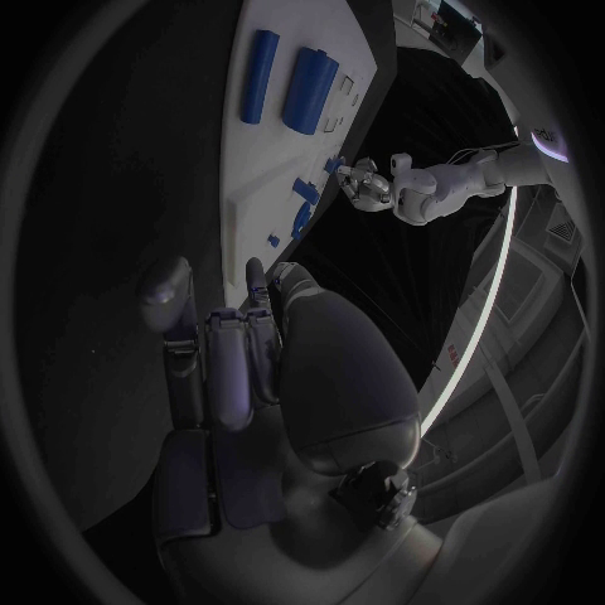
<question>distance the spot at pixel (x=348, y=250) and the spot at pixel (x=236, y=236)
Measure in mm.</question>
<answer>~845 millimeters</answer>
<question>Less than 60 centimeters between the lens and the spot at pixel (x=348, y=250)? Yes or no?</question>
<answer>no</answer>
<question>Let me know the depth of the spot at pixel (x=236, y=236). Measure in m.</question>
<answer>About 0.152 meters.</answer>
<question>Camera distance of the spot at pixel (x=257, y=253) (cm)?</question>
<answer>The camera is 24.5 centimeters from the spot at pixel (x=257, y=253).</answer>
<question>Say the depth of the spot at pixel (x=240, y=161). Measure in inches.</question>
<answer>Somewhere near 3.9 inches.</answer>
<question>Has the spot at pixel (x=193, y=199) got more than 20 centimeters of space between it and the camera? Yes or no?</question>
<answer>no</answer>
